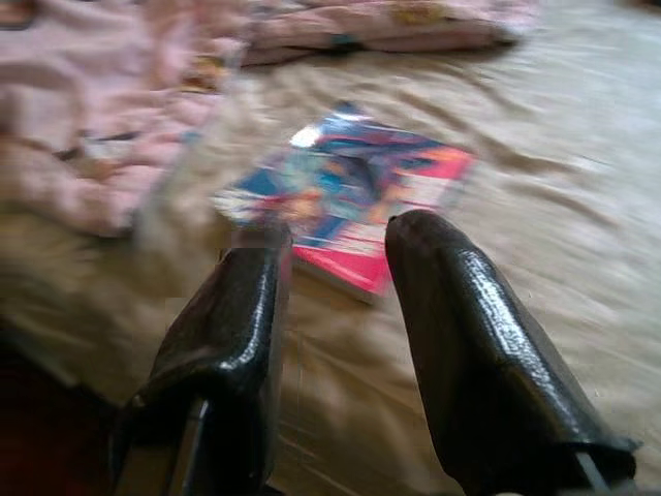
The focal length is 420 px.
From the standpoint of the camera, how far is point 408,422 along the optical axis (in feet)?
0.769

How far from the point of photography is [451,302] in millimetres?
65

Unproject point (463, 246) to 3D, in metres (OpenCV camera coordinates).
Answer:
(0.024, 0.001, 0.074)

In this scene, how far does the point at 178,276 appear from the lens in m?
0.282

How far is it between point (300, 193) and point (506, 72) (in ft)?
1.257

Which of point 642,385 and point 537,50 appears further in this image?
point 537,50

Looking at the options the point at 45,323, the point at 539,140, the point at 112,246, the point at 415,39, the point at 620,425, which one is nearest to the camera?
the point at 620,425

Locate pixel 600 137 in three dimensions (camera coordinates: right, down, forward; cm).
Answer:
(28.3, -11.0, 42.9)

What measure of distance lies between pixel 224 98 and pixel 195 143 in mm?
89

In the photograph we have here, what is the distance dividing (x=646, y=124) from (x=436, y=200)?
31.5cm

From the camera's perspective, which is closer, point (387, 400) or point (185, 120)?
point (387, 400)

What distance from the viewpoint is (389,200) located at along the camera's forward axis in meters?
0.317

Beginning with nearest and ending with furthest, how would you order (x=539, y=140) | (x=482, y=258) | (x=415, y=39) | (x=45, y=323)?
(x=482, y=258)
(x=45, y=323)
(x=539, y=140)
(x=415, y=39)

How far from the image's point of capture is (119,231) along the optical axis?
0.918 feet

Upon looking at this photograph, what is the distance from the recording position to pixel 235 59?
1.498 ft

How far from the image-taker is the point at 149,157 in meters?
0.324

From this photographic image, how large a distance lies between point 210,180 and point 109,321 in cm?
12.8

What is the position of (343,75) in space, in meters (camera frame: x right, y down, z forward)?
(0.016, -0.199, 0.490)

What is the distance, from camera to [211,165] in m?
0.343

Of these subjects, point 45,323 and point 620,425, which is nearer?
point 620,425

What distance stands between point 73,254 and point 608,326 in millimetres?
368

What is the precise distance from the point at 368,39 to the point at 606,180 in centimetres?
32.0

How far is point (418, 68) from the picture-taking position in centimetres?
52.1
